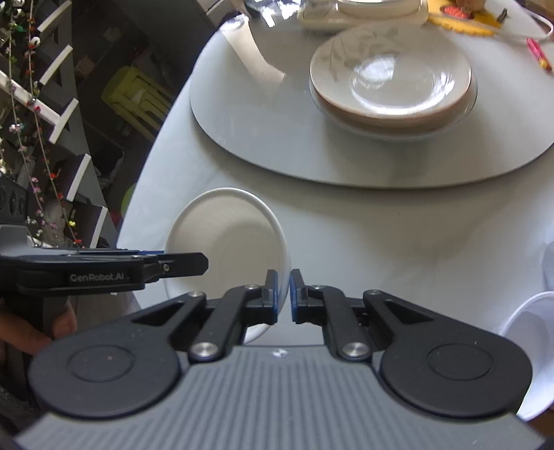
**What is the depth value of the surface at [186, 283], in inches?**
7.7

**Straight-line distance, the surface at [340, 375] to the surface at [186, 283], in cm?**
17.5

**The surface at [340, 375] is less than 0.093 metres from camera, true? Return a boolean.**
true

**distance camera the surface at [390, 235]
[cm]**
23.8

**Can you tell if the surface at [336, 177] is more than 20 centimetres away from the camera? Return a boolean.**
true

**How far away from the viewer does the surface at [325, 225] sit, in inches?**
10.6

